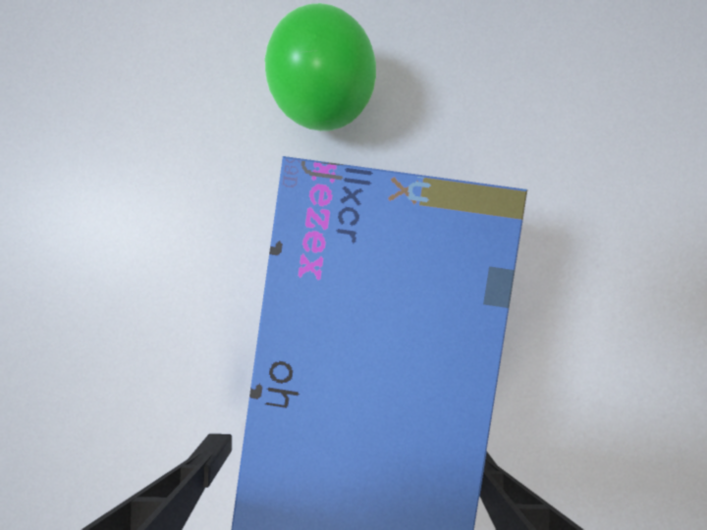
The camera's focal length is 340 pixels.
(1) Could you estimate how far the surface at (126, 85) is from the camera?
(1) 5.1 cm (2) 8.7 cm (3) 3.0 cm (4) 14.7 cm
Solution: (4)
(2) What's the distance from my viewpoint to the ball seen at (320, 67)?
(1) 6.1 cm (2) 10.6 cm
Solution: (2)
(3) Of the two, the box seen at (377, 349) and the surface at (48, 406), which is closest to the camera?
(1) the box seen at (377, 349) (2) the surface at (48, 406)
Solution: (1)
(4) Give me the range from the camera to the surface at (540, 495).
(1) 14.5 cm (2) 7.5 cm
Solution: (1)
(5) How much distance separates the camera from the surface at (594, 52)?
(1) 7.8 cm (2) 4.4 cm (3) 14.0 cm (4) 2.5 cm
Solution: (3)
